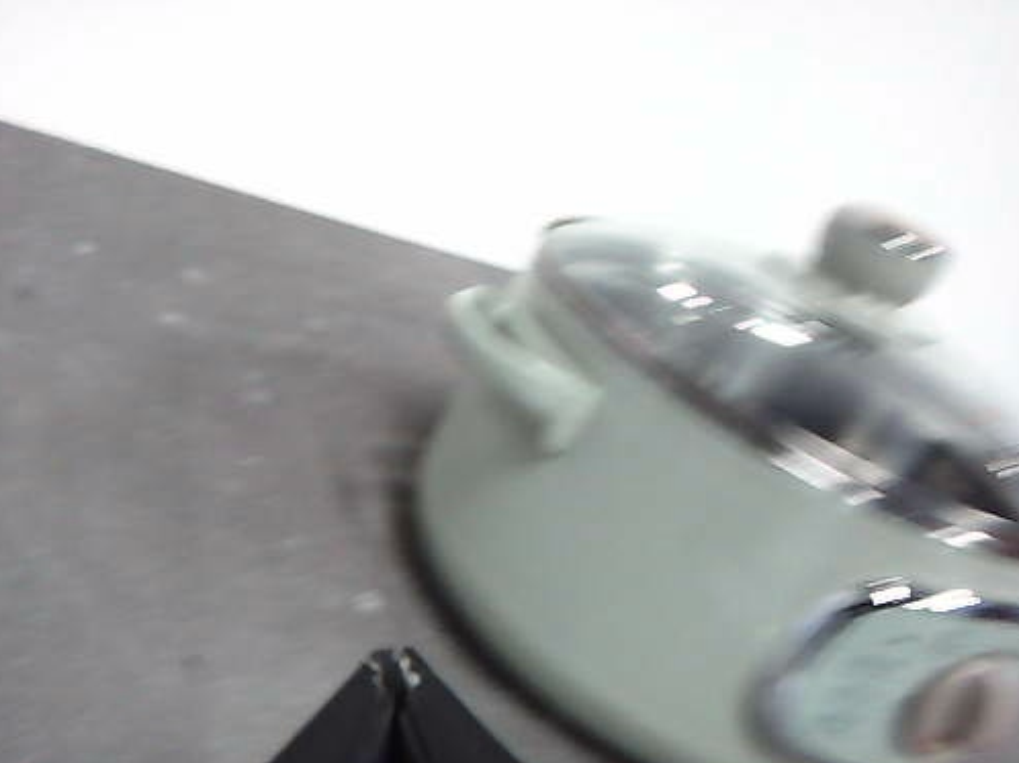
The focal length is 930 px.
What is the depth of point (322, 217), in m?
0.793
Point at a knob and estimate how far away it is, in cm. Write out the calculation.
Position in the image: (880, 256)
Endpoints: (825, 232), (931, 282)
Size in pixels = sqrt((931 - 825)**2 + (282 - 232)**2) = 117 px
Real size ~ 4.1 cm
Distance from the camera = focal length * real size / size in pixels = 930 * 4.1 / 117 = 32.6 cm
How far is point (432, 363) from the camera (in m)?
0.611
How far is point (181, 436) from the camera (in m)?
0.426
